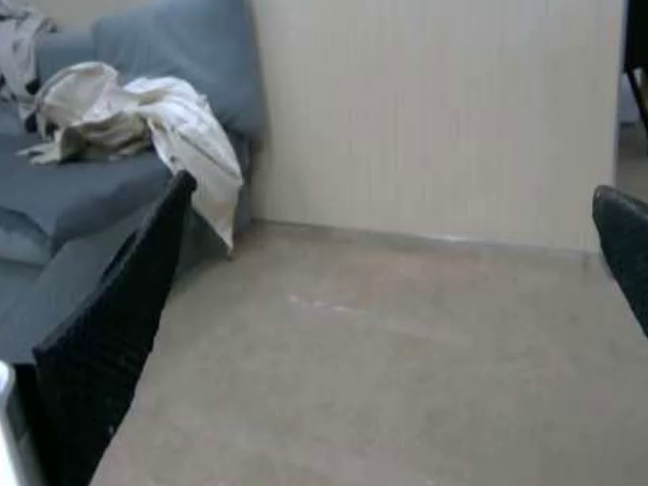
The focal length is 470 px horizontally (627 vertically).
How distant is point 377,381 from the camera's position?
930 mm

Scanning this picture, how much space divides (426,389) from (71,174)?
970mm

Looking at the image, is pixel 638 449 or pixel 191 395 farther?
pixel 191 395

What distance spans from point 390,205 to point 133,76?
0.91 metres

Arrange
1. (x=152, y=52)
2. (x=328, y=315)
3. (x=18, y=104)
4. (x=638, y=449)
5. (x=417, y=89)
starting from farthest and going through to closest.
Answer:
(x=18, y=104), (x=152, y=52), (x=417, y=89), (x=328, y=315), (x=638, y=449)

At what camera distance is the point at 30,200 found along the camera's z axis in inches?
42.72

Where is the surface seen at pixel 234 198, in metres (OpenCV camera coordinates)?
(-0.263, -0.099, 1.414)

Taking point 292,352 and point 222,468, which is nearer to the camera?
point 222,468

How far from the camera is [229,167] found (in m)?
1.40

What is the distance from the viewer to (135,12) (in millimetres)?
1582

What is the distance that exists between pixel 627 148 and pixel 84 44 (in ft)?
7.52

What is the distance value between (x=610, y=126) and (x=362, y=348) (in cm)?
78.4

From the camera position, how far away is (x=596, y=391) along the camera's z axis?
83.4cm

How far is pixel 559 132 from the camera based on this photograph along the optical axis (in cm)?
121.6

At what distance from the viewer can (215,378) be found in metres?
0.99

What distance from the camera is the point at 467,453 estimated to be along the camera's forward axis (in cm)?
75.6

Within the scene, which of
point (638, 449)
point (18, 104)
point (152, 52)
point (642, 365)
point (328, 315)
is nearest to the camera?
point (638, 449)

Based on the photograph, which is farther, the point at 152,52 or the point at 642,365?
the point at 152,52

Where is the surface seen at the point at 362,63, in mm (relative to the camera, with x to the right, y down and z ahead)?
(114, -407, 1406)

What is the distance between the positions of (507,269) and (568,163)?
272 millimetres

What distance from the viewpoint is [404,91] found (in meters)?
1.37

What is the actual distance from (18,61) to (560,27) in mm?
1863

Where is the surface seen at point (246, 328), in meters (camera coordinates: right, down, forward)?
(-0.183, 0.152, 1.147)
